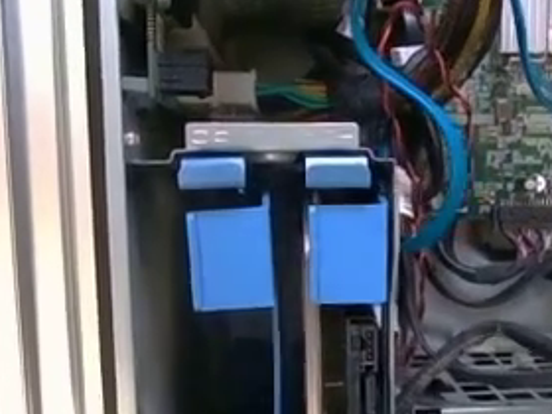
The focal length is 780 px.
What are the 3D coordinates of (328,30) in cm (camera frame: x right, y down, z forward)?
(2.2, -7.2, 33.0)

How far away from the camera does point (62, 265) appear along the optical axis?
14.18 inches

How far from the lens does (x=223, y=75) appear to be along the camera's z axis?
0.838 feet

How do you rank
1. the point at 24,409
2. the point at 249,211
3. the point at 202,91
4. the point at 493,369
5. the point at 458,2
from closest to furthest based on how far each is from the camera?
the point at 249,211 → the point at 202,91 → the point at 458,2 → the point at 493,369 → the point at 24,409

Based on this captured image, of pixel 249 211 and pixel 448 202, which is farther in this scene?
pixel 448 202

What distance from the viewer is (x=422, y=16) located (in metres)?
0.306

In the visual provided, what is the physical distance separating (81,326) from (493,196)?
0.193 meters

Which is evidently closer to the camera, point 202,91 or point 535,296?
point 202,91

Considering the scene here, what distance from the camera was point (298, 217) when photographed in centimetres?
21.8

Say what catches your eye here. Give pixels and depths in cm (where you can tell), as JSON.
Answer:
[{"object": "perforated cage", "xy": [535, 393], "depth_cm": 27.5}, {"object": "light blue cable", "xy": [452, 148]}]

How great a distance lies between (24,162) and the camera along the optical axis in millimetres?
359

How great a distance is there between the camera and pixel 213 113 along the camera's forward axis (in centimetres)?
25.5

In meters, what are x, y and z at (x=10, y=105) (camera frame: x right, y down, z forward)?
(-0.114, -0.043, 0.359)

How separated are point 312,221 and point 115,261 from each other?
0.050 m

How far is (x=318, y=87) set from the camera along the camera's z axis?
28.1cm

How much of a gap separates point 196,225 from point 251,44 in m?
0.148

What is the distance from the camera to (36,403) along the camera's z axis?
36.2cm

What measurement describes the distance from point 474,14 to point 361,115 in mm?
52
